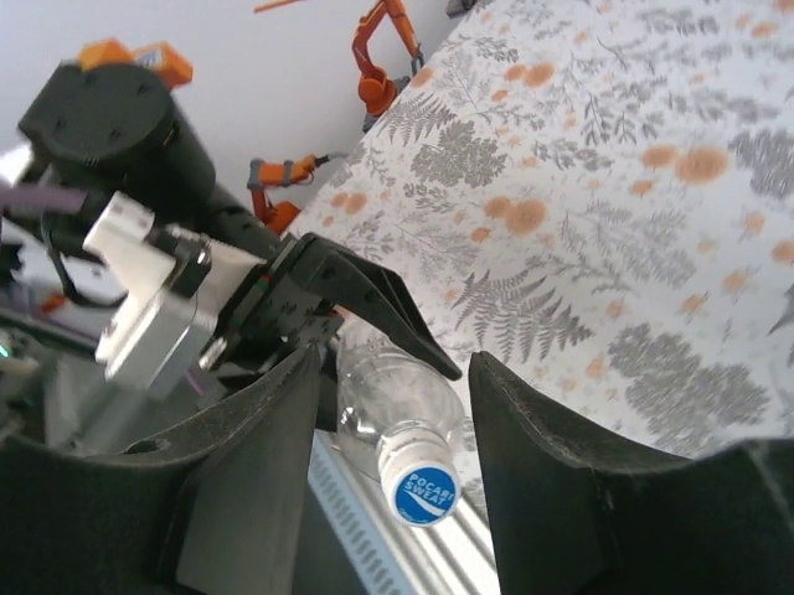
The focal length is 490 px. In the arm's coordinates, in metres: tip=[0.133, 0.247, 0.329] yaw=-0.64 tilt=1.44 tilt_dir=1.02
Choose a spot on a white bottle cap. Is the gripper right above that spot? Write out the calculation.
White bottle cap: pixel (419, 484)
Spot straight below the gripper: (626, 498)
Offset right in the picture ~ -0.026 m
Offset up in the picture ~ -0.026 m (measured parallel to the ground, though from here the point appears above the landing spot)
Picture right, in the arm's axes = (cos(yaw), sin(yaw)) = (cos(-0.64), sin(-0.64)) = (0.802, -0.597)
Picture up, in the arm's axes = (-sin(yaw), cos(yaw)) = (0.597, 0.802)
Move = offset right * picture right + offset up * picture up = -0.026 * (0.802, -0.597) + (-0.026) * (0.597, 0.802) = (-0.036, -0.005) m
Goal = tip + move = (0.133, 0.247) + (-0.036, -0.005) = (0.097, 0.242) m
Length of the move = sqrt((-0.036)**2 + (-0.005)**2) = 0.036 m
Lined up (within 0.02 m)? 0.036 >= 0.02, so no
